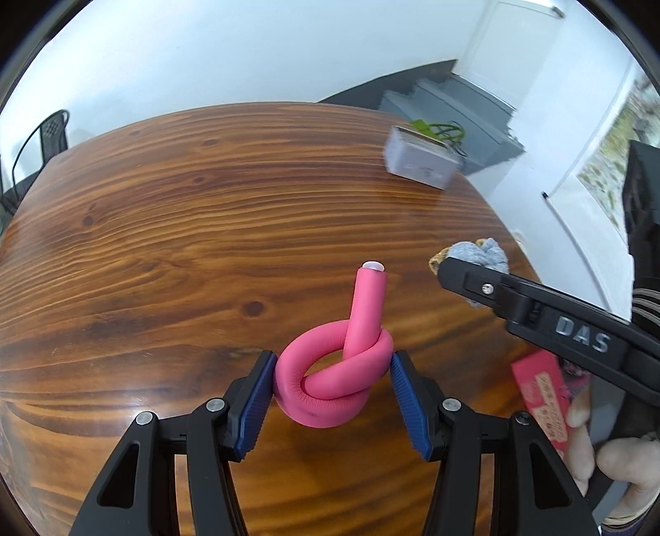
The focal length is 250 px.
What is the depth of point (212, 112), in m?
0.391
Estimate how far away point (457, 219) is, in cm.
34.4
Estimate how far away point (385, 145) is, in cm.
42.5
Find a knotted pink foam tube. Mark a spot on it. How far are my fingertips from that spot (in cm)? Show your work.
Where the fingertips would meet: at (333, 356), depth ≈ 13.1 cm
Knotted pink foam tube: at (324, 399), depth ≈ 10.5 cm
Ahead = object depth - fingertip depth = 10.5 - 13.1 = -2.6 cm
Right of the fingertips ≈ -0.4 cm
Down from the fingertips ≈ 1.3 cm
Straight-line distance = √(ahead² + right² + down²) = √((-2.6)² + (-0.4)² + 1.3²) = 2.9 cm
